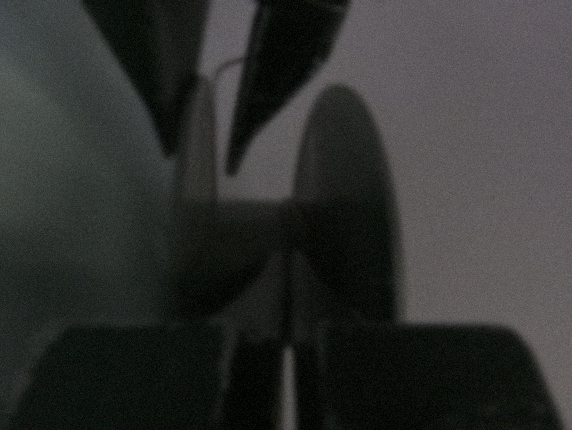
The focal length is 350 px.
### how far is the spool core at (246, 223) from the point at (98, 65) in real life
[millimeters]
It comes to 139mm.

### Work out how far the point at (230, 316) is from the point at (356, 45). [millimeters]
I'd say 382mm.

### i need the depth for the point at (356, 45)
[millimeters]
Looks like 385mm.

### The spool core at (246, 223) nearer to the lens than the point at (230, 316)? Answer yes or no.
No.

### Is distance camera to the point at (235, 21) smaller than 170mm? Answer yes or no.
No.

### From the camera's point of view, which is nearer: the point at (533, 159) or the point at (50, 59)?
The point at (50, 59), by the look of it.

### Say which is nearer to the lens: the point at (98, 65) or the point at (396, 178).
The point at (98, 65) is closest.

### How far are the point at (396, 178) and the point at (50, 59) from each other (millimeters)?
They're about 295mm apart.

